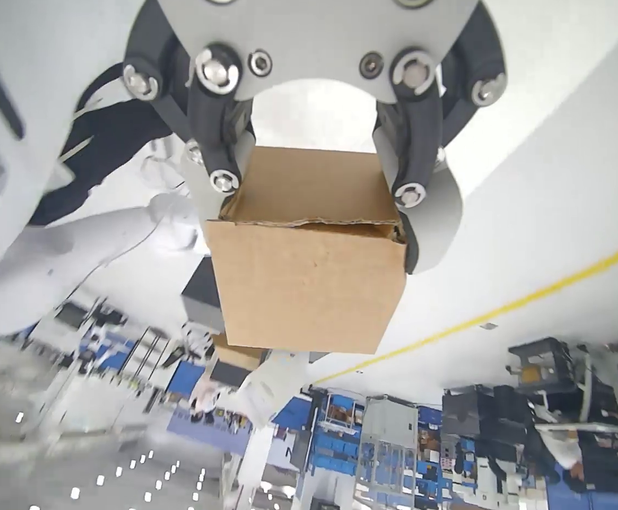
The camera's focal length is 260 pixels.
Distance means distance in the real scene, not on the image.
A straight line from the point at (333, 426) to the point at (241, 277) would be 7.58m long.
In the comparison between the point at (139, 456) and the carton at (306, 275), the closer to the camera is the carton at (306, 275).
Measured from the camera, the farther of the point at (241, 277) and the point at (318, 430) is the point at (318, 430).
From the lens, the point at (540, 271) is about 1.71m away.
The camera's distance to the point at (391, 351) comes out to 3.56m.
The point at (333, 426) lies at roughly 6.39m from the camera.
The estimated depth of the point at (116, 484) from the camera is 5.55m.
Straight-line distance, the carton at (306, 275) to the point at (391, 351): 3.87m.
